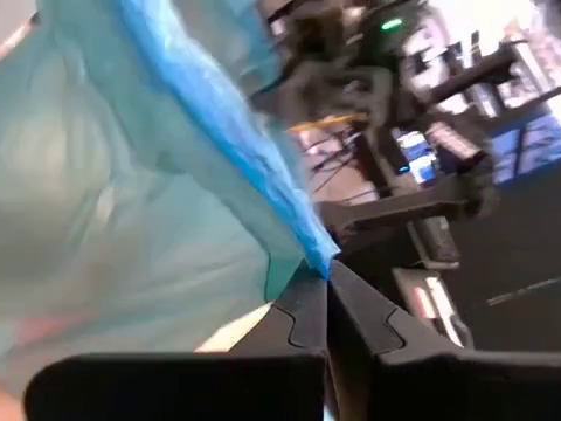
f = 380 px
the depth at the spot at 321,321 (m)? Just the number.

0.070

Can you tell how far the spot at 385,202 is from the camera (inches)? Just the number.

25.5

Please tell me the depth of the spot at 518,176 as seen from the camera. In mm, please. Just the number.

1215

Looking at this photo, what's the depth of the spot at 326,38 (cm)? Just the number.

38.5

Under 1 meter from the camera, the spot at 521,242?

nope

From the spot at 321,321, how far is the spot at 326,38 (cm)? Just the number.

37.3

